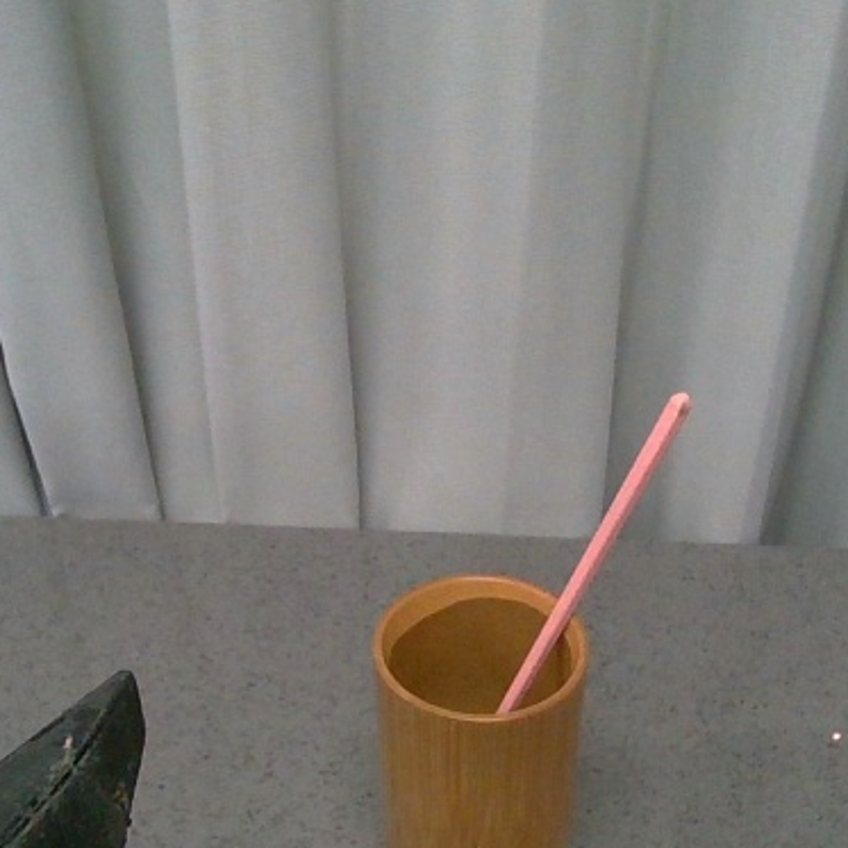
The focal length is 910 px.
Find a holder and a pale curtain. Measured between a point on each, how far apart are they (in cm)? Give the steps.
Holder: at (480, 780), depth ~ 32.6 cm
Pale curtain: at (380, 210), depth ~ 54.5 cm
Difference across the image ~ 27.8 cm
Depth difference = 54.5 - 32.6 = 21.9 cm
Distance = sqrt(difference across the image**2 + depth difference**2) = sqrt(27.8**2 + 21.9**2) = 35.4 cm
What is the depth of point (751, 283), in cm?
54.3
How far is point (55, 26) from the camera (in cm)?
48.4
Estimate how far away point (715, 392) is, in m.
0.585
